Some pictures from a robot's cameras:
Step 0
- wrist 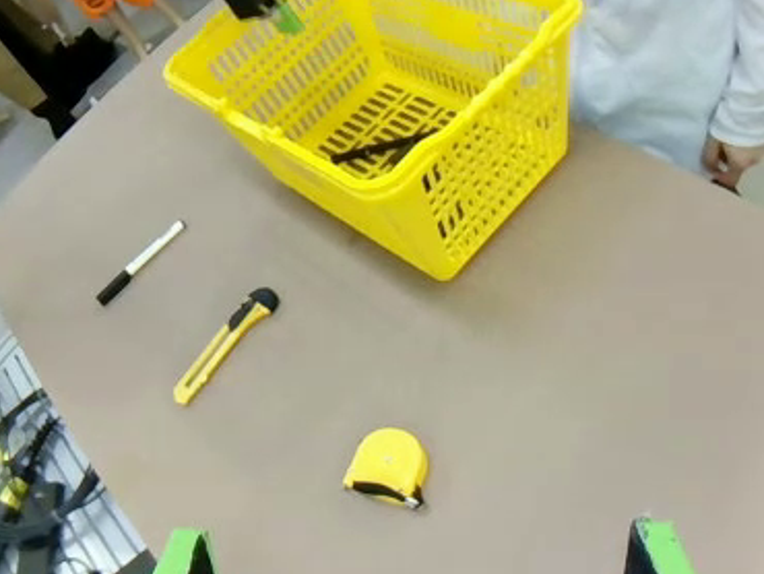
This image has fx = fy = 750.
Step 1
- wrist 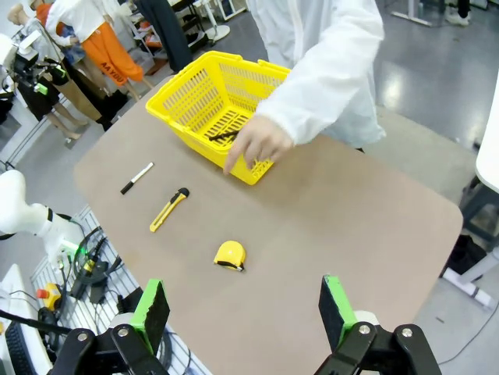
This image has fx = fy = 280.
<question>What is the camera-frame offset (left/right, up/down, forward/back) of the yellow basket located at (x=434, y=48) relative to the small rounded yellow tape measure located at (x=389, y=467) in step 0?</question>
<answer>right: 3.5 cm, up: 40.1 cm and forward: 18.0 cm</answer>
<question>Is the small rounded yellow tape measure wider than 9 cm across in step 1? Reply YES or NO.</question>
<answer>NO</answer>
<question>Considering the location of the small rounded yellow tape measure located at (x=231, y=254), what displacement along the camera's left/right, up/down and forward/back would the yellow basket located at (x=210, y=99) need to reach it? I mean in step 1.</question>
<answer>right: 7.8 cm, down: 41.0 cm and back: 22.9 cm</answer>
